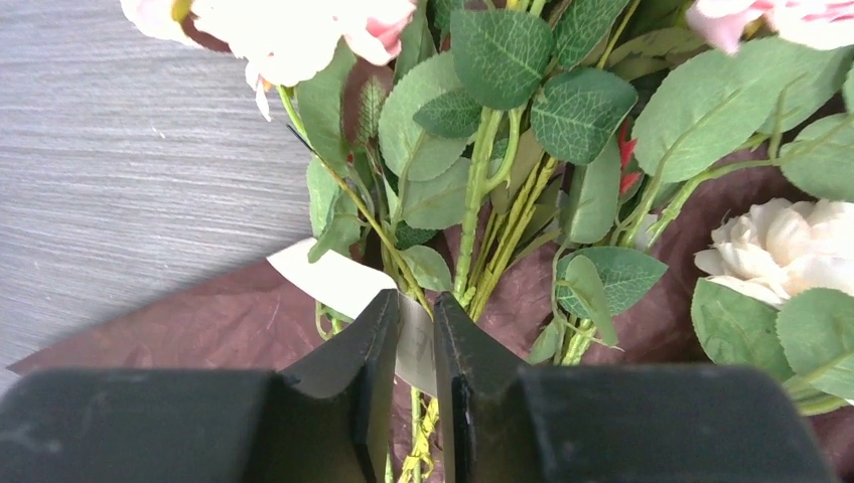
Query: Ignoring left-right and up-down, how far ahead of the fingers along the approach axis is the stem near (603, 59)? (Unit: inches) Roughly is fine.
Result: 2 inches
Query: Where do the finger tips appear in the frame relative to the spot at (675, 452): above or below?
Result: above
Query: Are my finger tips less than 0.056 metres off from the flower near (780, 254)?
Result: no
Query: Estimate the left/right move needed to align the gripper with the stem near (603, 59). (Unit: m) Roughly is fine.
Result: 0.06 metres right
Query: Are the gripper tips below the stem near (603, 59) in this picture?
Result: yes
